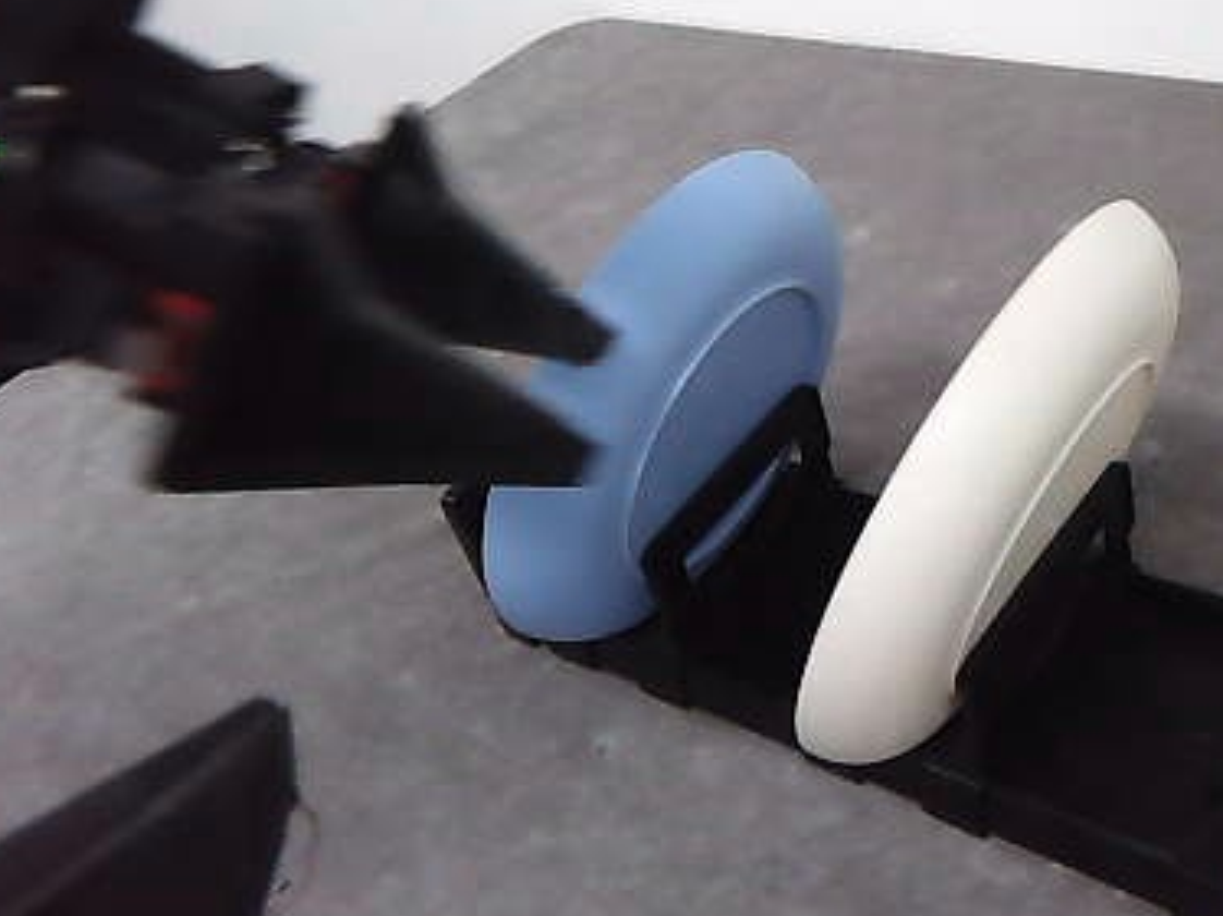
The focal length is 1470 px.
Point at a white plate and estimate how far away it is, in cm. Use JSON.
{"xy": [1048, 400], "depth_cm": 39.6}
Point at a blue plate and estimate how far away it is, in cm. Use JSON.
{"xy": [714, 292], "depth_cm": 48.6}
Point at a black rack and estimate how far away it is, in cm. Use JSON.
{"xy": [1136, 718], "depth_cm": 50.7}
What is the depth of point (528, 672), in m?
0.599
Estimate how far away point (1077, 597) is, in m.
0.527
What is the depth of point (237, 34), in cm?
151.1
